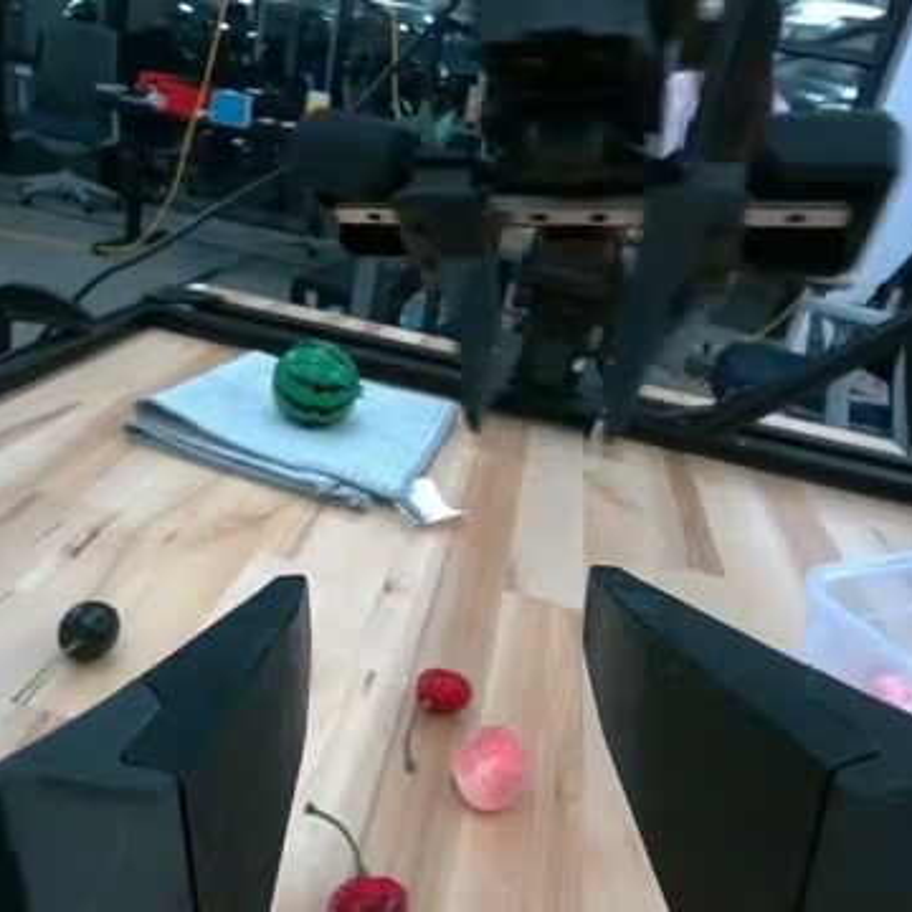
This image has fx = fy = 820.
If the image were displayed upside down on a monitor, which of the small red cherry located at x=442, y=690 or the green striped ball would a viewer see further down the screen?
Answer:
The green striped ball
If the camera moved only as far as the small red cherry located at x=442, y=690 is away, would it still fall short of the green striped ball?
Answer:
Yes
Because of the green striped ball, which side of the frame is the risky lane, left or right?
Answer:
Left
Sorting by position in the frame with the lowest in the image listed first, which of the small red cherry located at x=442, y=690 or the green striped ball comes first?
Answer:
The small red cherry
